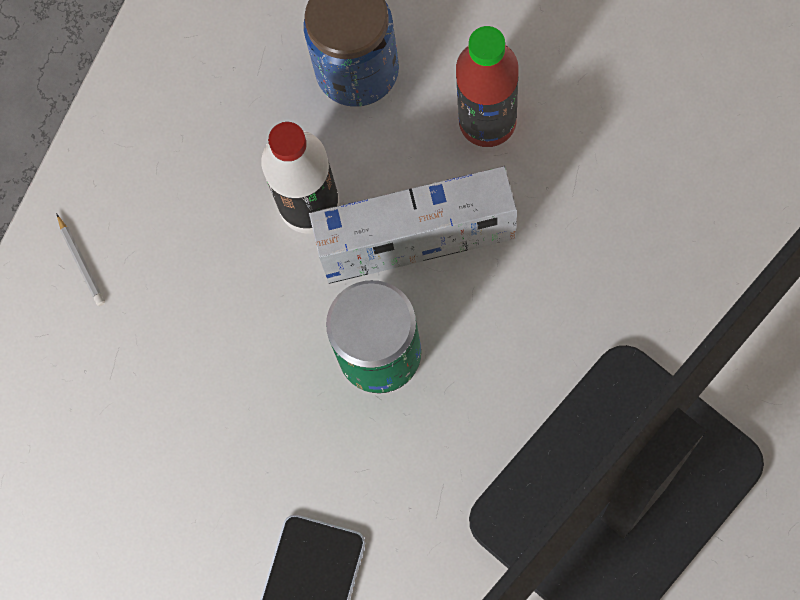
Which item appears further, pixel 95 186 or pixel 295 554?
pixel 95 186

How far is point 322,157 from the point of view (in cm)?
130.7

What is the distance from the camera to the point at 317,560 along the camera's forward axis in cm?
132.9

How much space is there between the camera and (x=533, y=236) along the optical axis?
1.40 meters

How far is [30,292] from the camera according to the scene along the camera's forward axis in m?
1.42

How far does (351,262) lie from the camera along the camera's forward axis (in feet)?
4.45

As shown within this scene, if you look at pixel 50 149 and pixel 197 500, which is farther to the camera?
pixel 50 149

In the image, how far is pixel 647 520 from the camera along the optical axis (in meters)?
1.32

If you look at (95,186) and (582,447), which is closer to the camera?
(582,447)

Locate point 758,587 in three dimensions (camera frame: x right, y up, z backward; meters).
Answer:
(0.301, -0.242, -1.310)

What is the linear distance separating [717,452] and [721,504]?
0.04 meters

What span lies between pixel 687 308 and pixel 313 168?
0.35 metres

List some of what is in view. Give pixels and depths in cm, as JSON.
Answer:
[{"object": "pencil", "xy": [81, 263], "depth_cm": 141.4}, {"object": "jar", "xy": [352, 49], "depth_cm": 133.5}]

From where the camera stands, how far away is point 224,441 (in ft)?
4.49

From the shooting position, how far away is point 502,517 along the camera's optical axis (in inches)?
52.28

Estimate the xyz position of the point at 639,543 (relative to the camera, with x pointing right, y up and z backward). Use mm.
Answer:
(202, -205, -1315)

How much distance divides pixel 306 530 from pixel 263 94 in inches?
16.15

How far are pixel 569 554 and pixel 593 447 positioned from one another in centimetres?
9.4
